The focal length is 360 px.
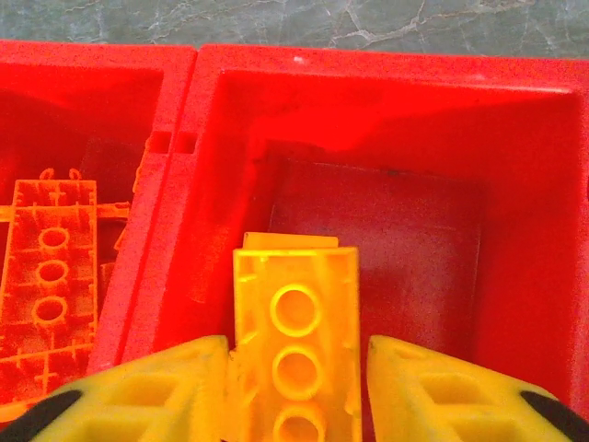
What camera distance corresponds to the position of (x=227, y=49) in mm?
113

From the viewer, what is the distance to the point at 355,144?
14.6cm

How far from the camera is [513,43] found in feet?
0.574

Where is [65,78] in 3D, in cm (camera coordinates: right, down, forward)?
(-8.9, -5.3, 13.7)

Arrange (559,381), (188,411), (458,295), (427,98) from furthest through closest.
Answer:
(458,295) > (427,98) > (559,381) > (188,411)

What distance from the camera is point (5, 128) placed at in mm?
163

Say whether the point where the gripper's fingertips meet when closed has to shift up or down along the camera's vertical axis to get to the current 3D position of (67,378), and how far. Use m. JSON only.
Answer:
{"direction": "down", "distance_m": 0.022}

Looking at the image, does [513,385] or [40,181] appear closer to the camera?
[513,385]

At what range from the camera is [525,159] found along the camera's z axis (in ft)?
0.362

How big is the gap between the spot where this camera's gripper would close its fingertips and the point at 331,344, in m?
0.009

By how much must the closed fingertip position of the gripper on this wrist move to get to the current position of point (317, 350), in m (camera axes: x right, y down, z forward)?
(0.005, 0.000, 0.001)

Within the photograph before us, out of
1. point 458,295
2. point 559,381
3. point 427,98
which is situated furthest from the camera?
point 458,295

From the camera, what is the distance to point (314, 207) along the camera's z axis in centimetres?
17.6

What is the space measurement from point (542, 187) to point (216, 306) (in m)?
0.114

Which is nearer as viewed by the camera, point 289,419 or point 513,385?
point 513,385

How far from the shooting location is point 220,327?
139mm

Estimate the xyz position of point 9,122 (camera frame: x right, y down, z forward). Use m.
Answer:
(-0.132, -0.044, 0.163)

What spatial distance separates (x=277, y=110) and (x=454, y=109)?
5.7cm

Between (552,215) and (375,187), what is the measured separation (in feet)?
0.272

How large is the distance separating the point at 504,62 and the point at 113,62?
0.405 ft

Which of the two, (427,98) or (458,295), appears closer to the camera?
(427,98)

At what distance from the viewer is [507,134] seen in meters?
0.109

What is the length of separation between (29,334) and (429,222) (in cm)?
16.8

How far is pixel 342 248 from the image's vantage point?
9.6cm

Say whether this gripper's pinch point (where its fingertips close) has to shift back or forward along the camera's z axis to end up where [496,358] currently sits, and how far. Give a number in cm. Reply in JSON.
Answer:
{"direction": "forward", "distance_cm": 2.9}

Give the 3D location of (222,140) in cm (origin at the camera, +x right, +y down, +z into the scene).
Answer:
(-2.5, -2.6, 11.9)

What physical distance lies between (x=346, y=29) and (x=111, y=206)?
15.2cm
